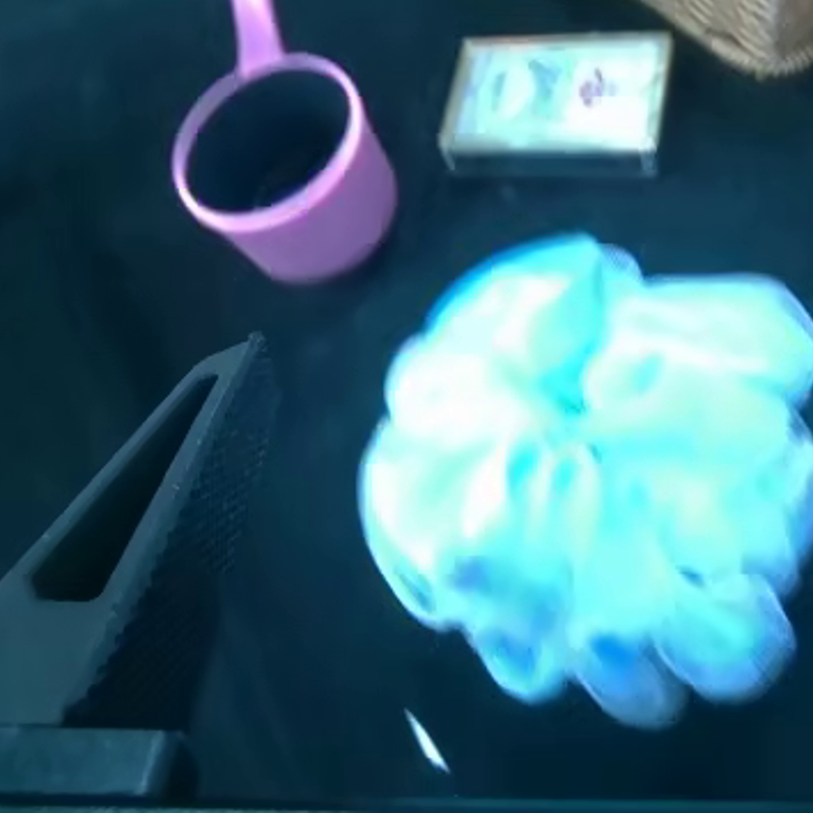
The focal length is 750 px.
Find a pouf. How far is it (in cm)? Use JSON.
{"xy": [595, 483], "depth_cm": 18.3}
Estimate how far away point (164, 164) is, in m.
0.403
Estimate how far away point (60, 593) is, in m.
0.083
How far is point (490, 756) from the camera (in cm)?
26.2
